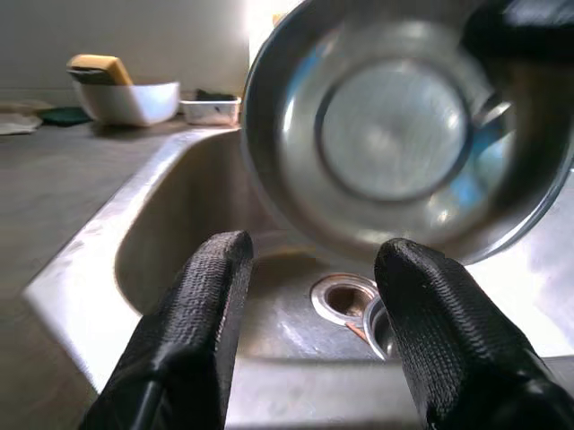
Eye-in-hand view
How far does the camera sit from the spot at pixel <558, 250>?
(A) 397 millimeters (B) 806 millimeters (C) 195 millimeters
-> A
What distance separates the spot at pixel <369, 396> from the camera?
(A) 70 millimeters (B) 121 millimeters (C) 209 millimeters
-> B
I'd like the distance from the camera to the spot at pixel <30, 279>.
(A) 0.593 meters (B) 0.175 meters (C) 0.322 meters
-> B
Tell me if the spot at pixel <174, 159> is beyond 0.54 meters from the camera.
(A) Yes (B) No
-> B
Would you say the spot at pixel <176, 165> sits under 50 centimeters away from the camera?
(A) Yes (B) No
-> A
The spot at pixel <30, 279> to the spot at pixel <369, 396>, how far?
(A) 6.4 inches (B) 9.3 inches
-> A
